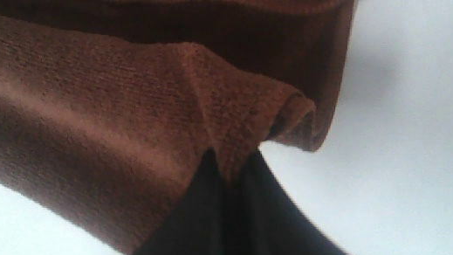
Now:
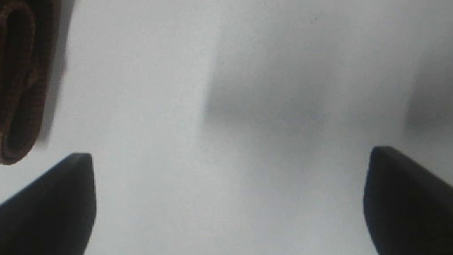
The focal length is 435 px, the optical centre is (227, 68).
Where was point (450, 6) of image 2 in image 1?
out of view
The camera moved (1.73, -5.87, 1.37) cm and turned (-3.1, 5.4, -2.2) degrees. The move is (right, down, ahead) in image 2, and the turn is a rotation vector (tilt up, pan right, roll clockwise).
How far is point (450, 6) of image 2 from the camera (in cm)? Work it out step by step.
In image 1: out of view, so can't triangulate
Estimated depth: about 14.1 cm
